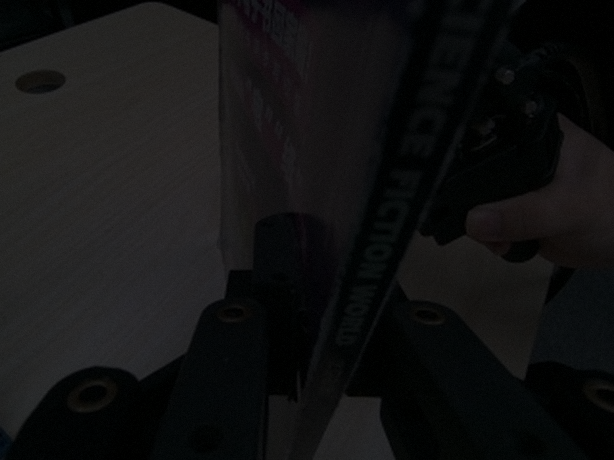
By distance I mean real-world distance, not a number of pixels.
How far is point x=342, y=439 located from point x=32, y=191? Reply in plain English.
Going straight from point x=342, y=439 to point x=32, y=191 covers 29.9 centimeters.
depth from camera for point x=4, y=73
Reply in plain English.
Point x=4, y=73 lies at roughly 42.2 centimeters from the camera.
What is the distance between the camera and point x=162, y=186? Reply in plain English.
The z-distance from the camera to point x=162, y=186 is 34.7 centimeters.
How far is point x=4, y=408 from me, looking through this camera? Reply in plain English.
The camera is separated from point x=4, y=408 by 21.2 centimeters.
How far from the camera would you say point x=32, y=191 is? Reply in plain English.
Point x=32, y=191 sits 31.9 centimeters from the camera.
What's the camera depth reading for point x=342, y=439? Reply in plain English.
In camera coordinates, point x=342, y=439 has a depth of 23.6 centimeters.
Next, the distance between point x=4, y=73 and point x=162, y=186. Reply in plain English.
Point x=162, y=186 lies at a distance from point x=4, y=73 of about 25.6 centimeters.
